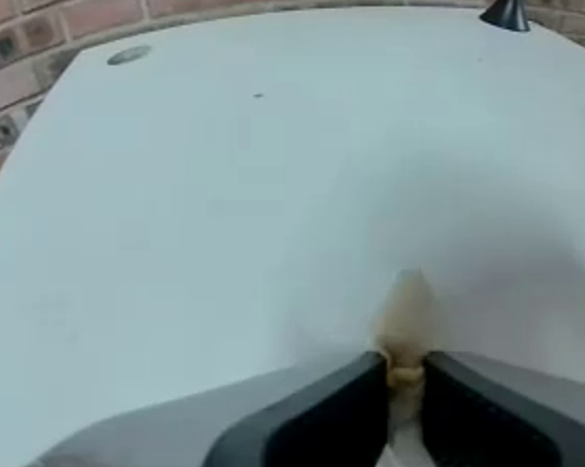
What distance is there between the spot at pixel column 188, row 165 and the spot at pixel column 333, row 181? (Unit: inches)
3.8 in

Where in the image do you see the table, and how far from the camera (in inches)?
column 240, row 173, 7.9 in

